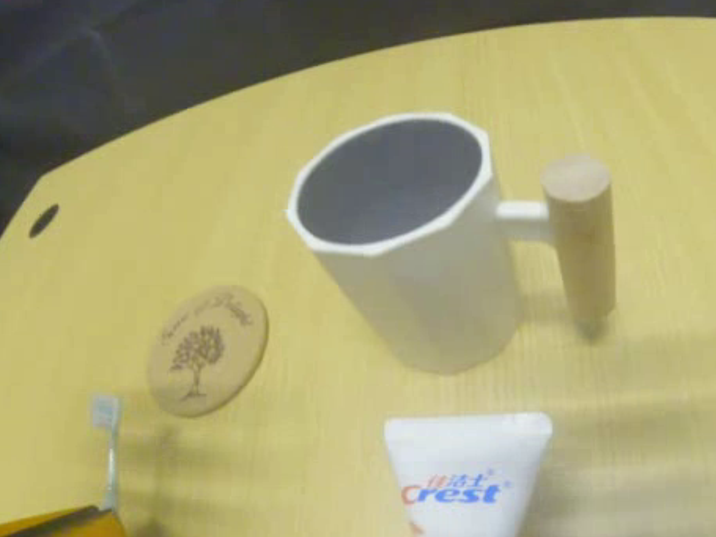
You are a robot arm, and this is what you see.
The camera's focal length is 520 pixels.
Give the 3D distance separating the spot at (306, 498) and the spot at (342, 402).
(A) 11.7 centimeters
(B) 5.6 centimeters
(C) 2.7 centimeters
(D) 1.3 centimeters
B
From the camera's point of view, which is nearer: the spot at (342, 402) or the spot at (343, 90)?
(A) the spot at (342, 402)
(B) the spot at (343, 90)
A
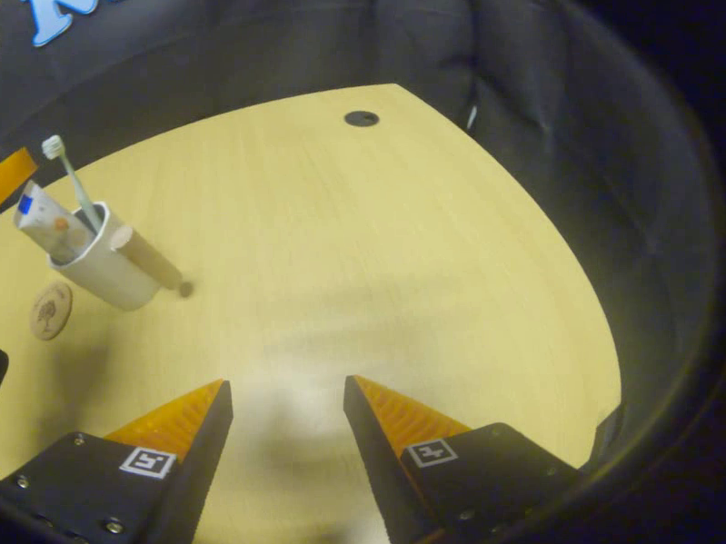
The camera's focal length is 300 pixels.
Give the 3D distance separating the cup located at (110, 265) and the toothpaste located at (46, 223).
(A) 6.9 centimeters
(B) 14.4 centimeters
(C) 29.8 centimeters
A
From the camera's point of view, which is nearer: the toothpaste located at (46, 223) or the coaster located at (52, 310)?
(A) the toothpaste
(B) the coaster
A
